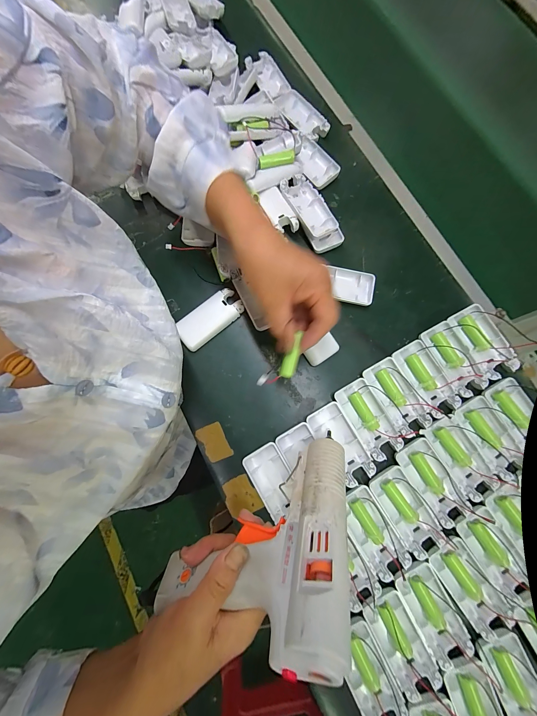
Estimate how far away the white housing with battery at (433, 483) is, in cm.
30.9
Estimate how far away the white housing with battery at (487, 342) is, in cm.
33.5
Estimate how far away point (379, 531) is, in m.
0.29
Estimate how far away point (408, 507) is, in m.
0.29
